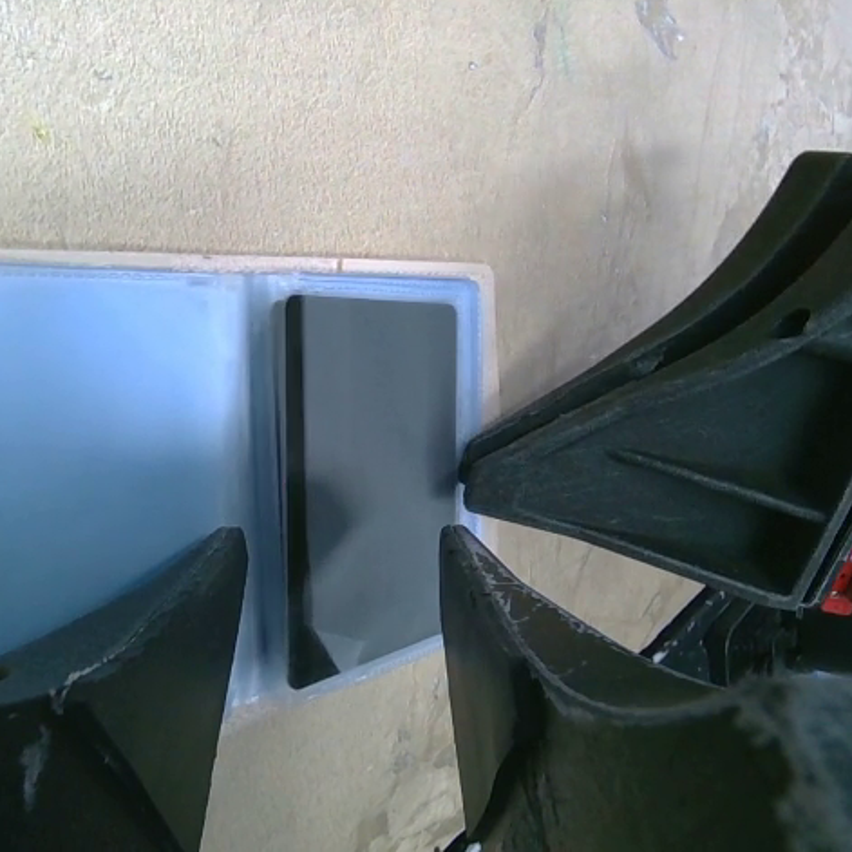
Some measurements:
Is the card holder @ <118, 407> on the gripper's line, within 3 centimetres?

no

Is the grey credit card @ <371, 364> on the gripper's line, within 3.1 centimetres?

yes

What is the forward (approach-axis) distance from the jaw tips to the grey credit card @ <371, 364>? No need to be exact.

0.04 metres

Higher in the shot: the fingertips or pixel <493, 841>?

the fingertips

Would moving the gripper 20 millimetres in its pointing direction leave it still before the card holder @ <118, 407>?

no

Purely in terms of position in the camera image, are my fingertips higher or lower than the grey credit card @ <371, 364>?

lower

